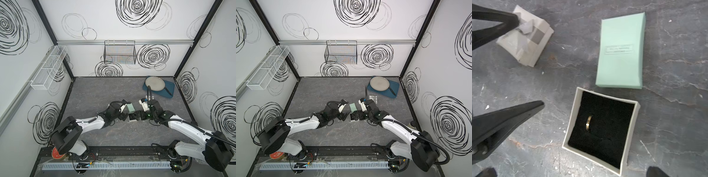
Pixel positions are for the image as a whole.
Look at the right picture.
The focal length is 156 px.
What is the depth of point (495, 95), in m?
0.317
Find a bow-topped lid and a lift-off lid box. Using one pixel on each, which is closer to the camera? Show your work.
Bow-topped lid: pixel (532, 44), depth ≈ 25.0 cm
Lift-off lid box: pixel (630, 131), depth ≈ 16.9 cm
Comparison: 16.9 < 25.0
Closer to the camera: lift-off lid box
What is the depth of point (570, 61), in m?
0.246
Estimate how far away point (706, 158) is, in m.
0.151
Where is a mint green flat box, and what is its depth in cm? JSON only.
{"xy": [620, 51], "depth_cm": 18.1}
